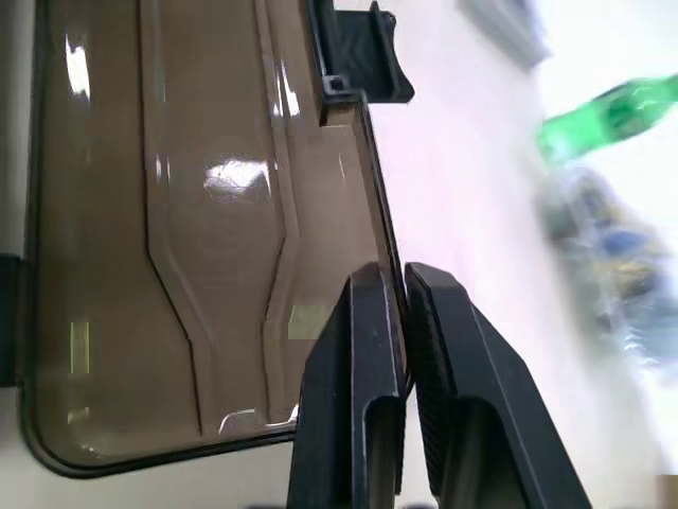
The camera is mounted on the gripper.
[request] So how far away from us is the surface at (173, 256) in this picture, in centimetres?
[reply] 10.8 cm
[request] From where this photo was taken, how far away is the lid @ (191, 211), in centimetres?
[reply] 11.5 cm
[request] Where along the depth axis is the surface at (150, 210), counting from the camera, in centimetres?
[reply] 11.1 cm
